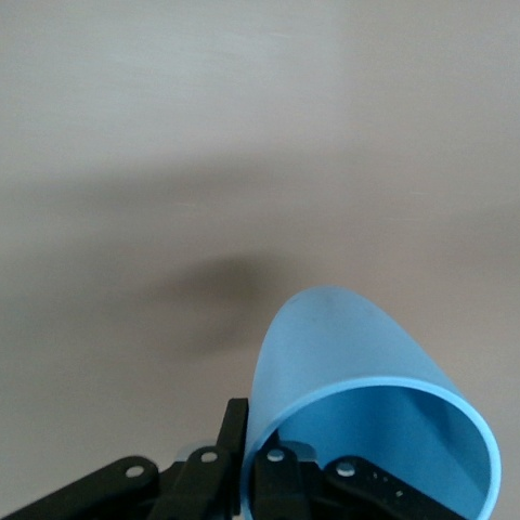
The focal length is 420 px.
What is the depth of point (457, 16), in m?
0.327
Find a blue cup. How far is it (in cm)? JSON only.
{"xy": [346, 385], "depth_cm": 13.3}
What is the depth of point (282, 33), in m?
0.305
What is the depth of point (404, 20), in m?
0.319
